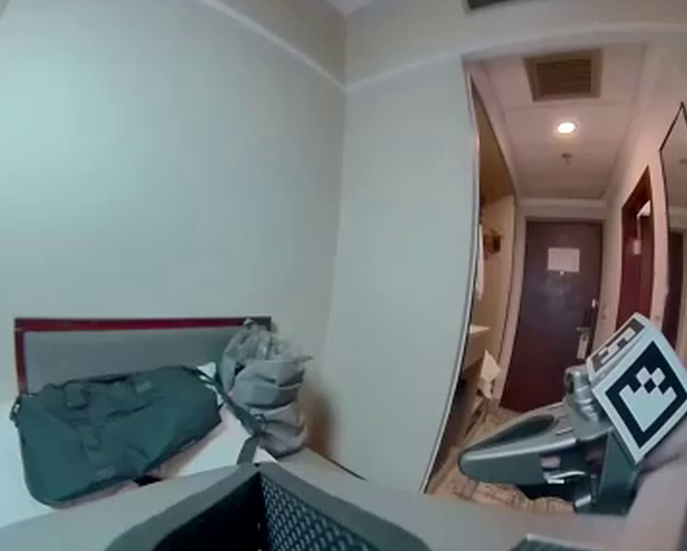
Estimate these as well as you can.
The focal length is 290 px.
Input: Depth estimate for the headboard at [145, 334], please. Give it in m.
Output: 0.71 m.
